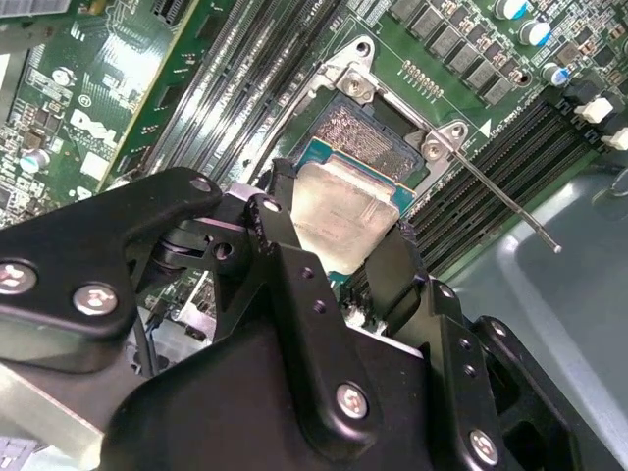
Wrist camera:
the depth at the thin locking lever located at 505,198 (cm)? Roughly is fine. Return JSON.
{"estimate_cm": 18}

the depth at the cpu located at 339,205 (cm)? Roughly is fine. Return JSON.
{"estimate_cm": 14}

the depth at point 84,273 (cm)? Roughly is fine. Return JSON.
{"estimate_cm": 6}

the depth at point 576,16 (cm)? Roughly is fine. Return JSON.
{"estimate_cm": 15}

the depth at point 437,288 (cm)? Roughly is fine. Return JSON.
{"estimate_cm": 12}

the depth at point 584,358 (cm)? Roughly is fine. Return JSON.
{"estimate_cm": 15}

